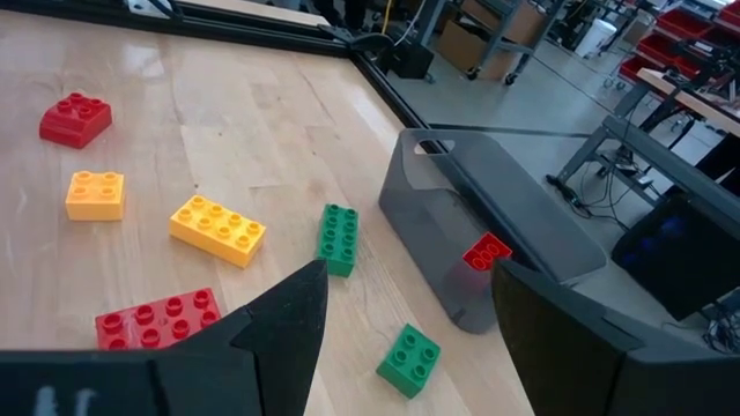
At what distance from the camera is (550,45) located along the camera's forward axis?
4622 mm

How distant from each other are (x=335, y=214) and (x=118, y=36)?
363 mm

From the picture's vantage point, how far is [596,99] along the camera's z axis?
4.274 meters

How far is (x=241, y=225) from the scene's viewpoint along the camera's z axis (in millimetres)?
292

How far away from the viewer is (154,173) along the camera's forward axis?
12.66 inches

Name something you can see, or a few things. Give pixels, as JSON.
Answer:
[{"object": "gray bin", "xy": [481, 229]}]

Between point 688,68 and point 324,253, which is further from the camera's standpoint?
point 688,68

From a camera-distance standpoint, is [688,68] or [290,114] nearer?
[290,114]

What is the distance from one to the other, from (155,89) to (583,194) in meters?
2.705

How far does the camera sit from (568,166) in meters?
2.425

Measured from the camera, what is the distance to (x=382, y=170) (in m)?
0.445

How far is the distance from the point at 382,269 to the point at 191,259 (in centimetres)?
15.6

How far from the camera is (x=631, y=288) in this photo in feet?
6.499

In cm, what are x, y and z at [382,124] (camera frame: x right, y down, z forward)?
(1.4, -12.0, 52.5)

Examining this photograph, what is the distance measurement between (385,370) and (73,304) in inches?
7.98

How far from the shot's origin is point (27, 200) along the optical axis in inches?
10.40

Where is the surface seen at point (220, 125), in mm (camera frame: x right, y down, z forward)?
(-161, -90, 397)

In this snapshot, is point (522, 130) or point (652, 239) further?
point (522, 130)
